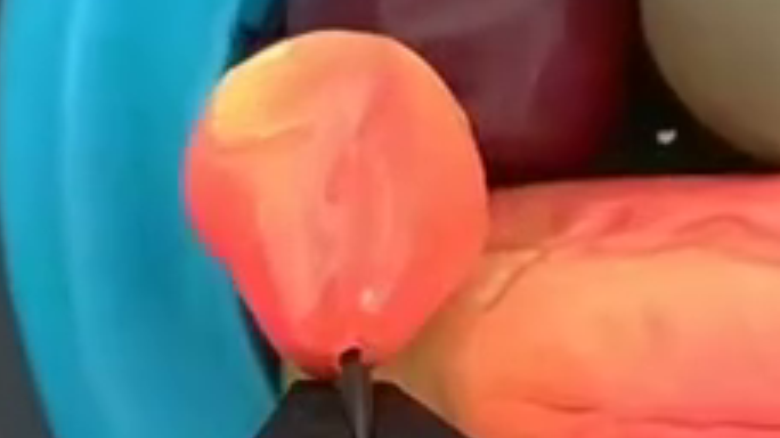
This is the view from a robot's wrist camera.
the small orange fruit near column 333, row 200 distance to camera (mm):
105
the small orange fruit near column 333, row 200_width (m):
0.029
